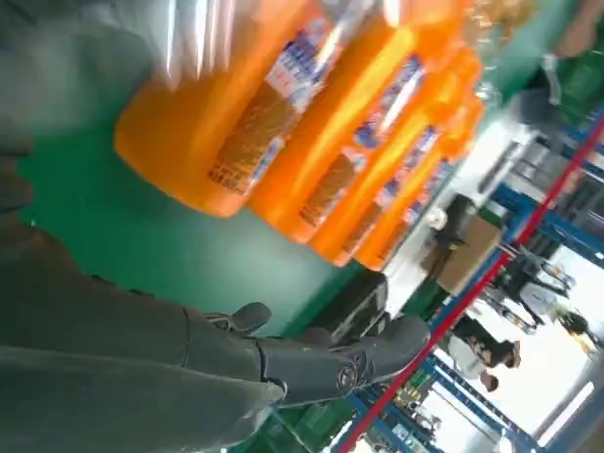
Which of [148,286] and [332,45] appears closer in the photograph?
[332,45]

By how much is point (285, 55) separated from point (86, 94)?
10.6 cm

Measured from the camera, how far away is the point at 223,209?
24.6 cm

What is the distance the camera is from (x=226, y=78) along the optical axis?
0.685 feet

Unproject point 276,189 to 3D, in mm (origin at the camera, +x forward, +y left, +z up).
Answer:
(310, 18, 27)

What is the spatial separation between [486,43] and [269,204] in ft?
1.406

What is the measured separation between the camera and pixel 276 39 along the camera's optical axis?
8.34 inches

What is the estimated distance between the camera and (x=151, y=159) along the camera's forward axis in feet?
0.721

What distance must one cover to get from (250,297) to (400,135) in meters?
0.262

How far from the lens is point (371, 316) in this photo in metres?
0.874

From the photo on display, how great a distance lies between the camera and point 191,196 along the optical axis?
22.8 cm

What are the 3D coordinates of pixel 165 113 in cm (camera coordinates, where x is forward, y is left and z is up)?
(21.5, 6.8, 5.7)

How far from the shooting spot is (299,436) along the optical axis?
8.511 feet

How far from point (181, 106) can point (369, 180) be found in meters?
0.236

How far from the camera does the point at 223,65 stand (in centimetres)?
20.6

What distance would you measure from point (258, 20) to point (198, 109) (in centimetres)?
5.1

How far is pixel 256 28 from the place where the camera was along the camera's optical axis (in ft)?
0.665

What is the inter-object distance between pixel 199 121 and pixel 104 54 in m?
0.060

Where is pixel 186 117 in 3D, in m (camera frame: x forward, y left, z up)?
(0.213, 0.057, 0.054)
